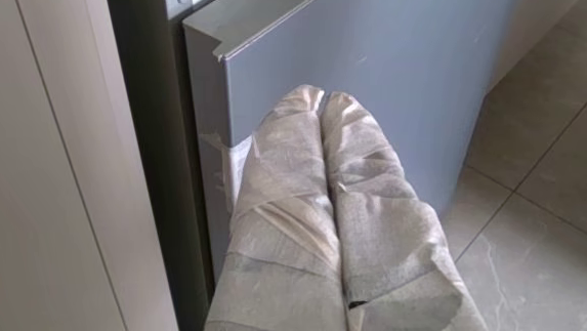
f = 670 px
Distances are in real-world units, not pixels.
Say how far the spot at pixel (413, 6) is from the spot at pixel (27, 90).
0.42 meters
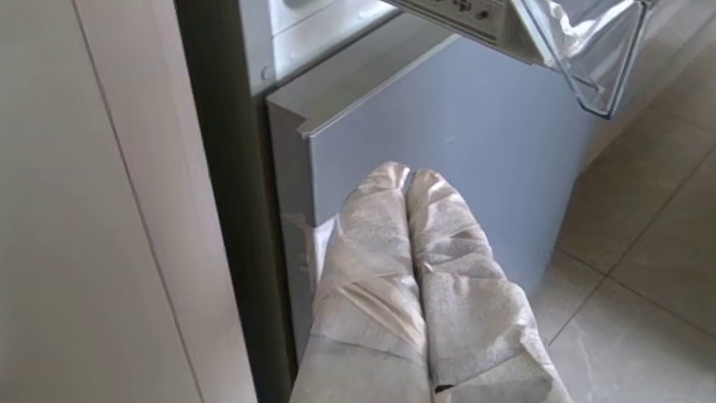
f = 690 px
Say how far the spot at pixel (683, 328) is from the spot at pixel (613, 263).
0.19 meters
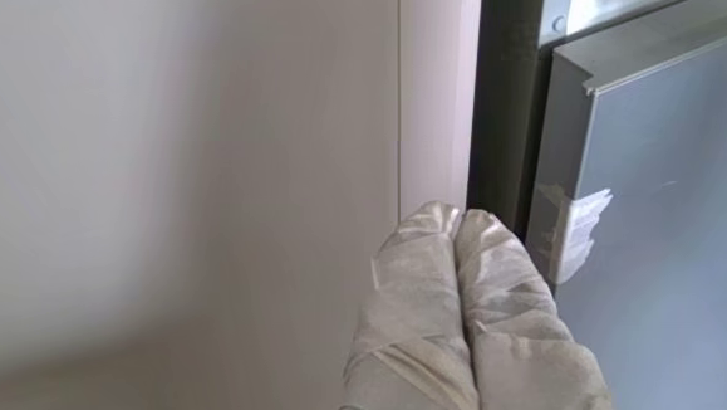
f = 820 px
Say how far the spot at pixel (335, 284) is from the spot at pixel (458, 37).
0.22 meters
